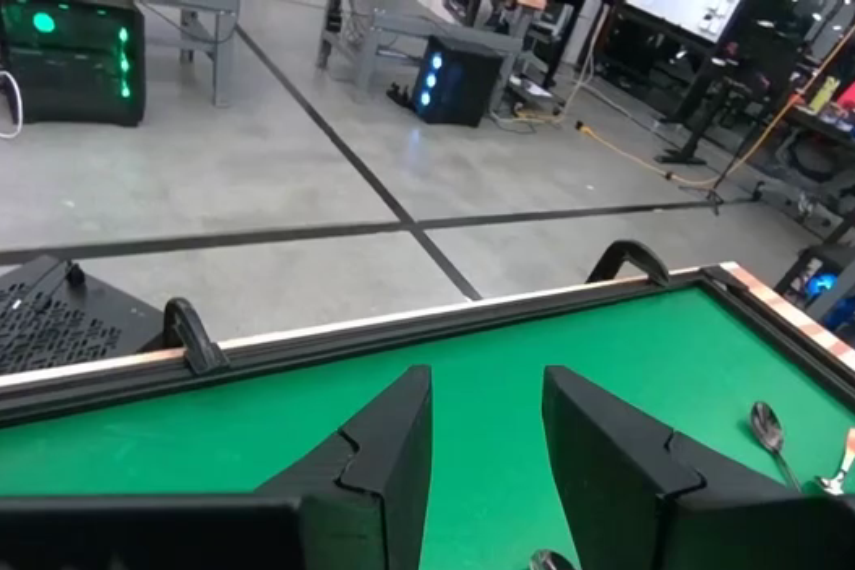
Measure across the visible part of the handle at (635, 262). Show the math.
Physical size ~ 9.2 cm
Edge pixels: (598, 261), (664, 263)
Apparent size = sqrt((664 - 598)**2 + (263 - 261)**2) = 66 px
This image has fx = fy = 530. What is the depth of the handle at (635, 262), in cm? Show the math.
Distance from the camera = focal length * physical size / apparent size = 530 * 9.2 / 66 = 73.9 cm
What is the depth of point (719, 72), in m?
3.767
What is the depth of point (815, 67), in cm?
336.5
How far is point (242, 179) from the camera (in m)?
2.168
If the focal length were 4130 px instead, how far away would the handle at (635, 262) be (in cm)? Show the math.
Distance from the camera = focal length * physical size / apparent size = 4130 * 9.2 / 66 = 575.7 cm
